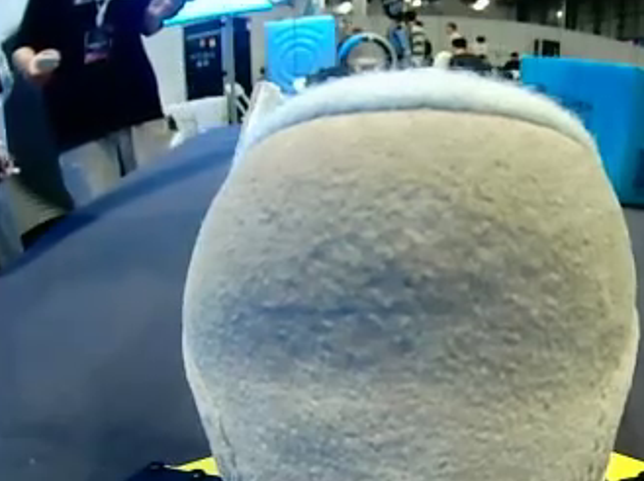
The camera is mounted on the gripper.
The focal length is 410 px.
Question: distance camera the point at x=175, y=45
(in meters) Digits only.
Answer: 4.242

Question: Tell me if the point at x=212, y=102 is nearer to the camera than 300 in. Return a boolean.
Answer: true

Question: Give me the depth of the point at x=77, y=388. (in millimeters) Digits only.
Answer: 183

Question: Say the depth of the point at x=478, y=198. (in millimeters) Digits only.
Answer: 52

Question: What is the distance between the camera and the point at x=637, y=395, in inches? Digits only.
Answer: 5.1

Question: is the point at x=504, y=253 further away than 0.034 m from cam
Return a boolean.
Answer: true

